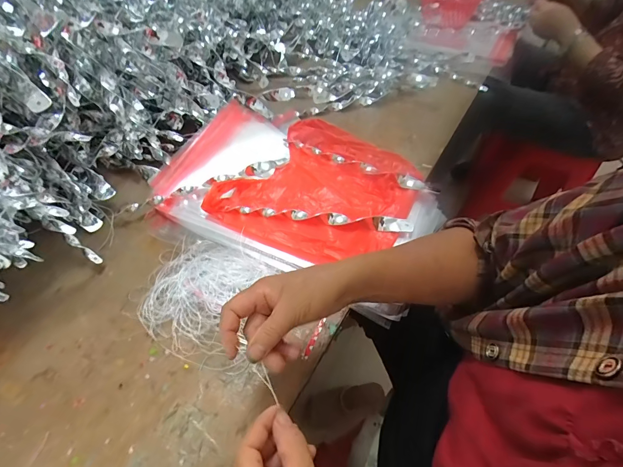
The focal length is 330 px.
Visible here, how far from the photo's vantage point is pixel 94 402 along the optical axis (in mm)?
361

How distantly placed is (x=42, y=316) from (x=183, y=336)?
0.195m

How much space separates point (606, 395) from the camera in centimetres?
18.6

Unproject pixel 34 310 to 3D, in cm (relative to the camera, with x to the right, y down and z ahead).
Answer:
(-36.1, 10.0, 43.1)

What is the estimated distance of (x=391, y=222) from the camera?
486 millimetres

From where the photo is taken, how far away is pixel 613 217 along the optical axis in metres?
0.226

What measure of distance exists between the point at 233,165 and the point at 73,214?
0.832 feet

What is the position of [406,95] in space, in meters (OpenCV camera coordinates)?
(0.221, -0.320, 0.757)

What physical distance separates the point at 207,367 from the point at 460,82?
0.843 metres

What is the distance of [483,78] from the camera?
842 mm

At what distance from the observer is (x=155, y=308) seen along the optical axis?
419 mm

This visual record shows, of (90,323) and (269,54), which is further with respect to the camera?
(269,54)

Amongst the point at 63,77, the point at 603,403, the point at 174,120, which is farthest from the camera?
the point at 174,120

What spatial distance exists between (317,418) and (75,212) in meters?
0.827

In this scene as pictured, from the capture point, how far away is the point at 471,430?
0.973ft

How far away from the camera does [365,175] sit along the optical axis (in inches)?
22.10

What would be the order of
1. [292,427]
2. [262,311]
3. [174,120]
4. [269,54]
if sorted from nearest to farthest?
[292,427], [262,311], [174,120], [269,54]

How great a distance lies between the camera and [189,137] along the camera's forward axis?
2.014ft

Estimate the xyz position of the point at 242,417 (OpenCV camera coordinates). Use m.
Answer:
(-0.072, 0.193, 0.348)

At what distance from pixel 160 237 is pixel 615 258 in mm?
503

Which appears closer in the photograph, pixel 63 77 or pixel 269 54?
pixel 63 77

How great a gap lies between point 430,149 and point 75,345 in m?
0.702

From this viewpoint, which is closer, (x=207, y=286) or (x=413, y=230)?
(x=207, y=286)
